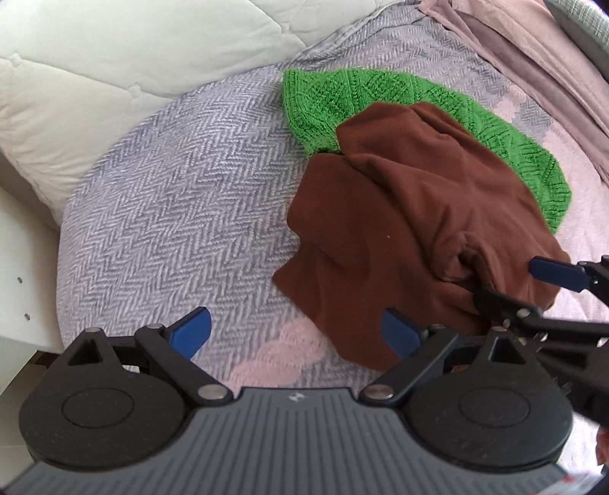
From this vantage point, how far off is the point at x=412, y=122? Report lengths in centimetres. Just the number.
19.5
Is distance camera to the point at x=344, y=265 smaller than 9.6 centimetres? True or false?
False.
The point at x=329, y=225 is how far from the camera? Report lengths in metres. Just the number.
0.192
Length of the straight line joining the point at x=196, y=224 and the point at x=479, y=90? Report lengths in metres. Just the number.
0.451
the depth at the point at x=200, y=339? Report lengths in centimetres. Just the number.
12.1
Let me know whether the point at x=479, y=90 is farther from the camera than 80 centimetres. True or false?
False.
